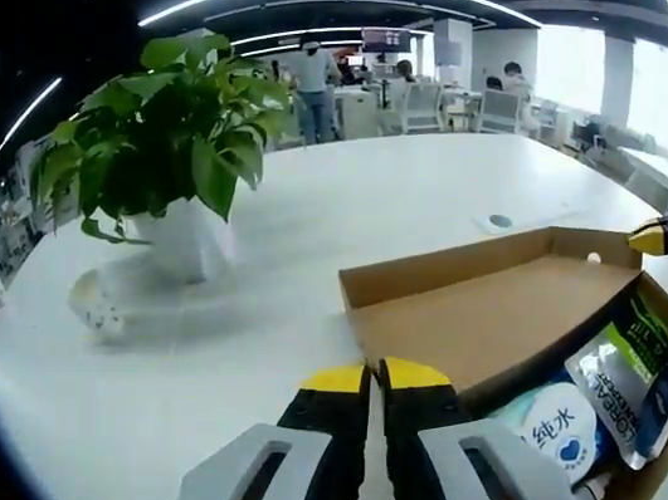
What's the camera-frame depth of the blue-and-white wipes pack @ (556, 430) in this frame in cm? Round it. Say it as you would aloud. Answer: nine centimetres
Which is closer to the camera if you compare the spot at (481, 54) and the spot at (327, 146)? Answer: the spot at (327, 146)
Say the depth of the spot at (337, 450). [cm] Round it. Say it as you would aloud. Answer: six centimetres
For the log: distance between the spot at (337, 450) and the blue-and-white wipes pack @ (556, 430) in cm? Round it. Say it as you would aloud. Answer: fifteen centimetres
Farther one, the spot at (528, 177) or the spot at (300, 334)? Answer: the spot at (528, 177)
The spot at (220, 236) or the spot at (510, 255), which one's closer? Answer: the spot at (510, 255)
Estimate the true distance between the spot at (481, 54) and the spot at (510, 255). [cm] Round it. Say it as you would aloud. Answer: six hundred seventy-seven centimetres
